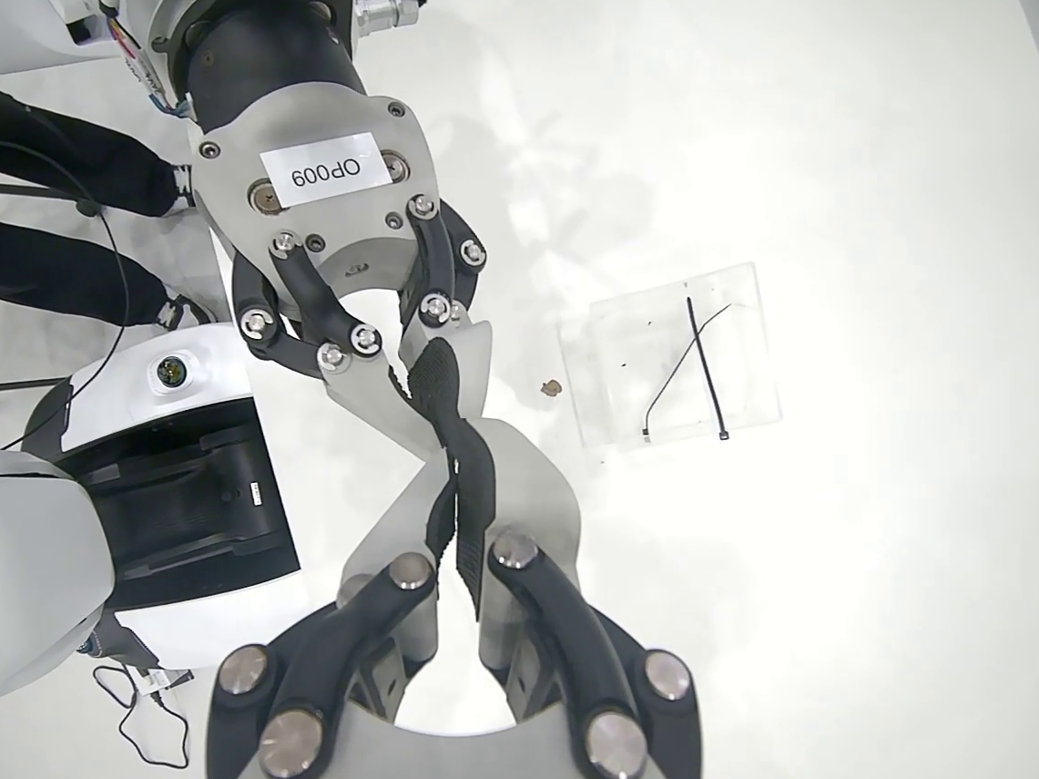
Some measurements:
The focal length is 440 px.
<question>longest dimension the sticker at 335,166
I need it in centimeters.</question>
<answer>approximately 3.5 centimetres</answer>
